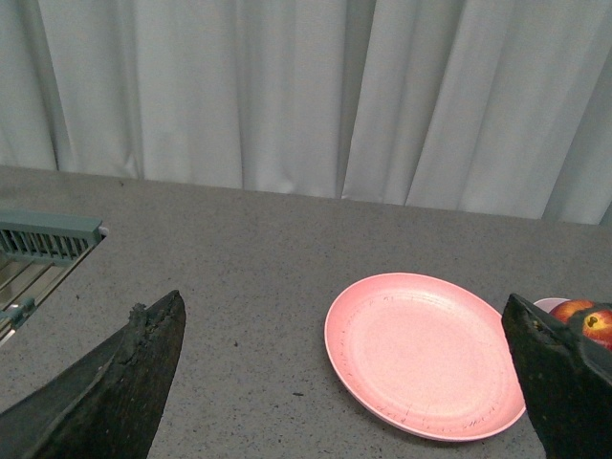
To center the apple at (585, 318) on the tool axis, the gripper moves 29.5 centimeters to the right and 21.7 centimeters down.
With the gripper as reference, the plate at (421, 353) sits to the right.
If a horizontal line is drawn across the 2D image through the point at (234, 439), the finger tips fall above it.
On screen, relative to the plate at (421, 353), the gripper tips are higher.
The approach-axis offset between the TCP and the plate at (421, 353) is 23.2 centimeters.
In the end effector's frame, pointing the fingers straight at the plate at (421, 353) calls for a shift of 12.3 centimeters to the right and 26.9 centimeters down.
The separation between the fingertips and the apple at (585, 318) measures 43.3 centimeters.
